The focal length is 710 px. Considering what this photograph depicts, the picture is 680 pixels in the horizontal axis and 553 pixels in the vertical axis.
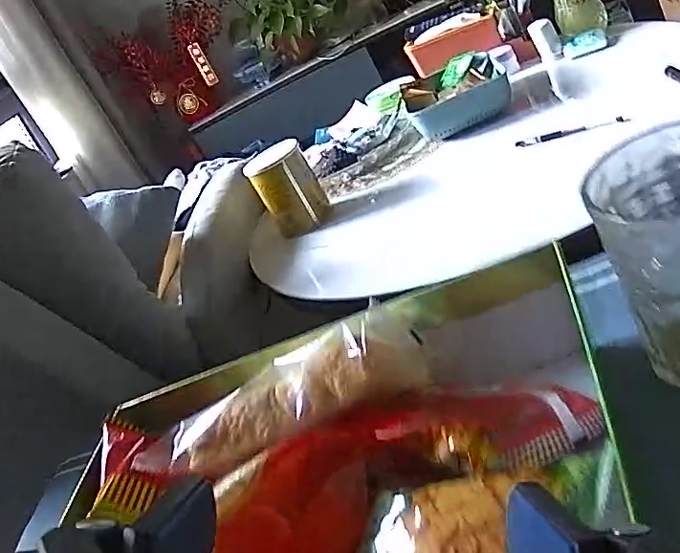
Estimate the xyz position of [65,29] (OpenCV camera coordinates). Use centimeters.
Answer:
(-95.5, -87.0, 225.0)

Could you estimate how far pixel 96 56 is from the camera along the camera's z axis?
2.36m

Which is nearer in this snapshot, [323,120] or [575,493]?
[575,493]

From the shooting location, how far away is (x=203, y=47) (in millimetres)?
2326

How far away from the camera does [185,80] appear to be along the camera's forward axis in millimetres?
2373

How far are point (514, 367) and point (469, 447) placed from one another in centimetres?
10.7

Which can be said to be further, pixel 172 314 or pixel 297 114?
pixel 297 114

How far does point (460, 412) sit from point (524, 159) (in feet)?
2.02

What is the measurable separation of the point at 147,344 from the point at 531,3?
89.6 cm

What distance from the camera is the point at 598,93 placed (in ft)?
2.97

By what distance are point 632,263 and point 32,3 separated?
2396 mm

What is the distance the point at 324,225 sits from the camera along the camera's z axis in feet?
3.20

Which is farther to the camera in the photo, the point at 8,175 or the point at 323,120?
the point at 323,120

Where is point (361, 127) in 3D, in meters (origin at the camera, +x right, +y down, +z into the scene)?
(0.036, -0.246, 1.161)

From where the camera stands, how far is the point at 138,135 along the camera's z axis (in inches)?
95.43

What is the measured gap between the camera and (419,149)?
3.453ft

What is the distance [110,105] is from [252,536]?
2325 mm

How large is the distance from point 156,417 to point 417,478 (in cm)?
19.1

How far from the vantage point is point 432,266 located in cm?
72.7

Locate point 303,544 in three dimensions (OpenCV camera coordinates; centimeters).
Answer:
(-1.4, 10.1, 25.5)

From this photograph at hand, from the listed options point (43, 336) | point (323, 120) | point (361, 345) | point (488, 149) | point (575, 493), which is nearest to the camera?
point (575, 493)

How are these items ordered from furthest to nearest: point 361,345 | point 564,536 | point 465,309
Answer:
point 465,309 > point 361,345 > point 564,536

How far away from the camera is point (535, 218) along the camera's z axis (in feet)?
2.31
